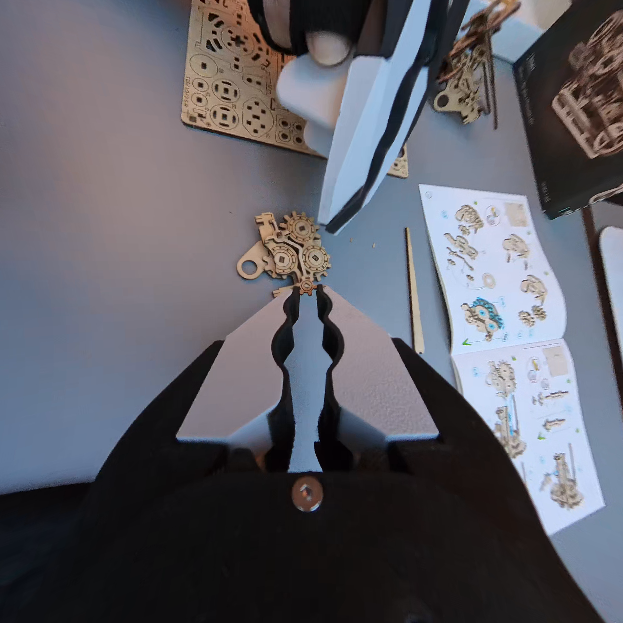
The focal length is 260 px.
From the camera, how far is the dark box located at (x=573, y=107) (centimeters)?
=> 26 centimeters
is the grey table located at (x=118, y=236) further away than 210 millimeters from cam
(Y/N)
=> N
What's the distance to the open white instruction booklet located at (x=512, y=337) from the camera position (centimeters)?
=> 23 centimeters
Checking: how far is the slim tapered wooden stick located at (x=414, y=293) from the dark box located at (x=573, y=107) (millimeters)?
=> 259 millimeters
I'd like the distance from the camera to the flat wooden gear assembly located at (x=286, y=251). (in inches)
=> 7 inches
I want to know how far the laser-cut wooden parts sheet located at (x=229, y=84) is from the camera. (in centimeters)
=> 19 centimeters
